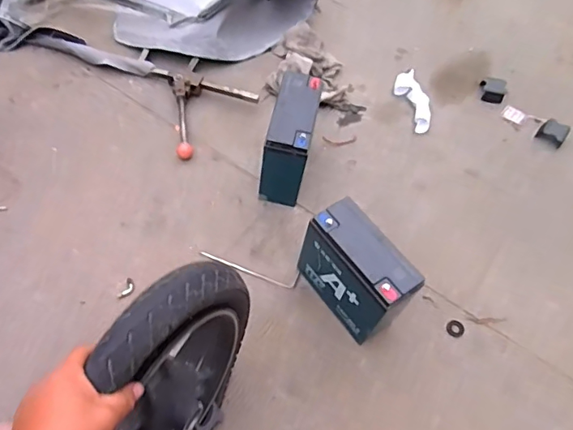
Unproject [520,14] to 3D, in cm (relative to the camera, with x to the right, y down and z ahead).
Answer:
(60.1, -51.5, 137.3)

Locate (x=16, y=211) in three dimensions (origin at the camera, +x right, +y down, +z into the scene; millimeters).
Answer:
(-501, -5, 880)

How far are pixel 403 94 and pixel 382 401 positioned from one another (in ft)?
2.27

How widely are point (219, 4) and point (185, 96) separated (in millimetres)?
227

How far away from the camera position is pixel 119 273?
0.84 m

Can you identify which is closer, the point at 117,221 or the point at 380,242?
the point at 380,242

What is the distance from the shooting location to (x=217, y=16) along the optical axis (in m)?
1.12

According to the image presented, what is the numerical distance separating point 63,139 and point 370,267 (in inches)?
26.43

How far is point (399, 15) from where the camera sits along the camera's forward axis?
4.369ft

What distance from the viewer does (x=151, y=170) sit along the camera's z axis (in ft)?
3.16

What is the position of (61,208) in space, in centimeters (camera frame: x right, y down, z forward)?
(-42.4, -1.1, 89.9)

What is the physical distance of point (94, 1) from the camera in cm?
119.2

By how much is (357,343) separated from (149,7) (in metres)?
0.89

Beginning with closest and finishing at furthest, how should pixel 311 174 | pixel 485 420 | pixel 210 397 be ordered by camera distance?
1. pixel 210 397
2. pixel 485 420
3. pixel 311 174

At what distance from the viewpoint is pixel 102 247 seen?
2.837 feet

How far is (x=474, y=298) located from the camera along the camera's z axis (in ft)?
2.98

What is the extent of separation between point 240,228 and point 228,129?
0.838 ft

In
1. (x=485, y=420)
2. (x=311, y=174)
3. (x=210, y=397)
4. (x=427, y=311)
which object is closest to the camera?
(x=210, y=397)

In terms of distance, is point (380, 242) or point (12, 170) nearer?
point (380, 242)

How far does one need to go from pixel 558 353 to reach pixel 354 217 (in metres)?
0.43

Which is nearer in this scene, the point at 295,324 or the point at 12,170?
the point at 295,324

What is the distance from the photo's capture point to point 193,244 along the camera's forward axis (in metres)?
0.89

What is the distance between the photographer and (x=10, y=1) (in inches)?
43.07
